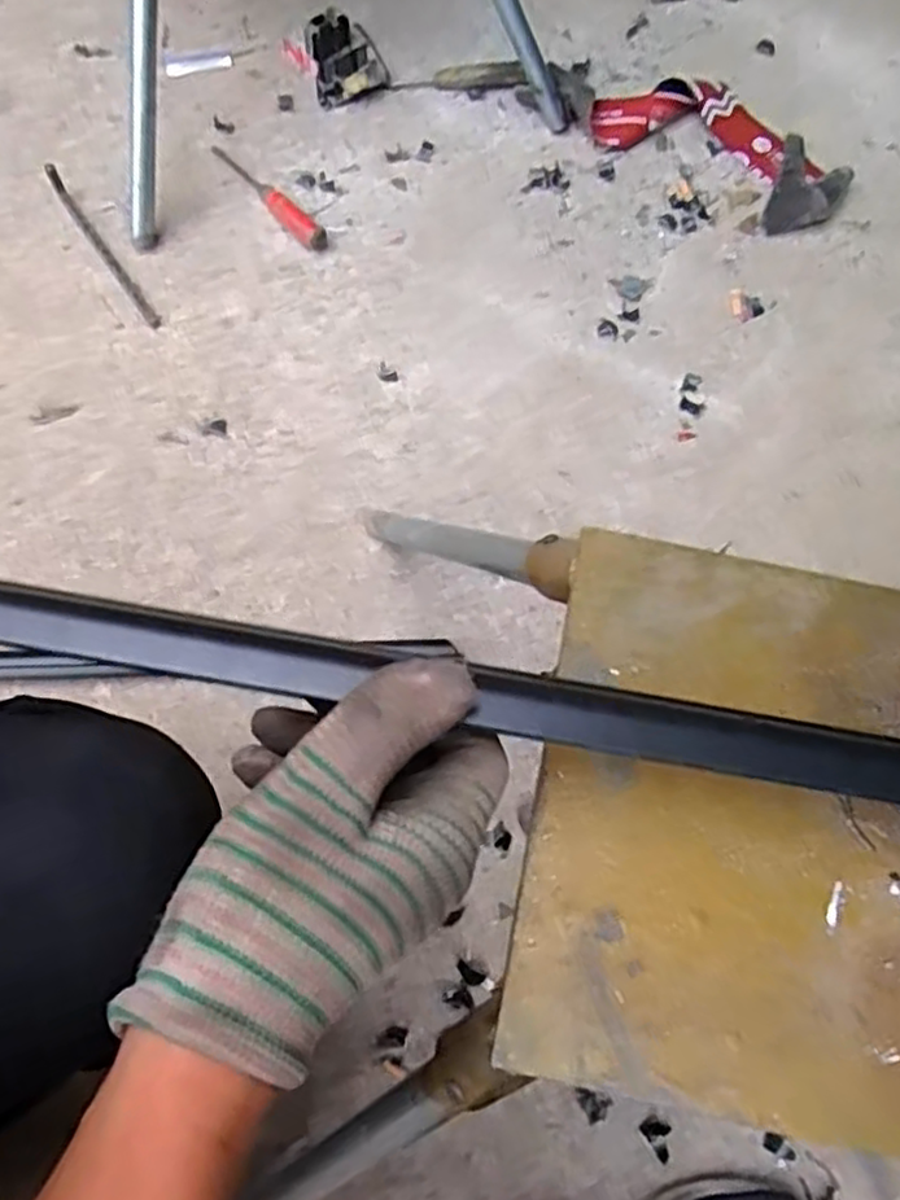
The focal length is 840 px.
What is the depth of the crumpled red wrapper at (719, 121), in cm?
100.0
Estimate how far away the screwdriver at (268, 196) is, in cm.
94.1
